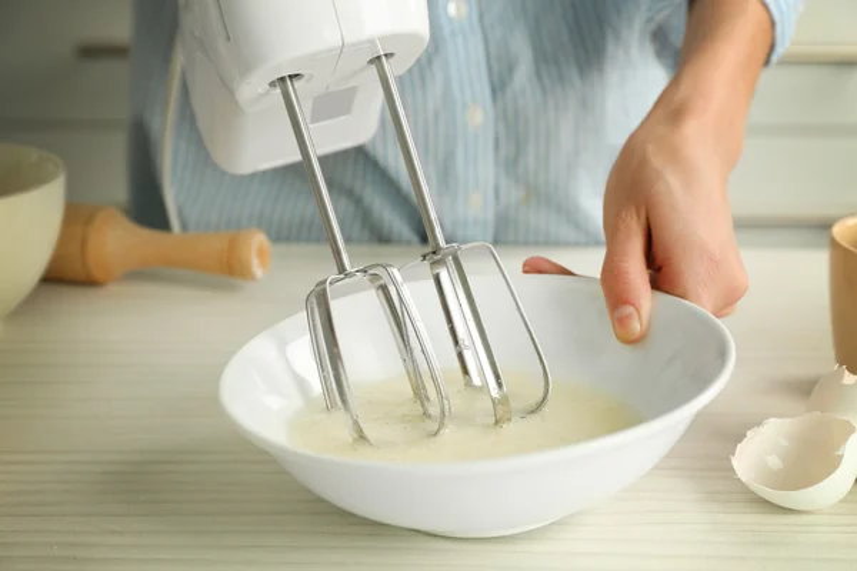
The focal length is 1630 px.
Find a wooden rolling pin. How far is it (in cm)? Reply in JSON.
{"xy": [144, 247], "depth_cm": 92.1}
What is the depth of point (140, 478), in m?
0.696
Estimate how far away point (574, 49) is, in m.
0.958
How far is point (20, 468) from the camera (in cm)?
70.8
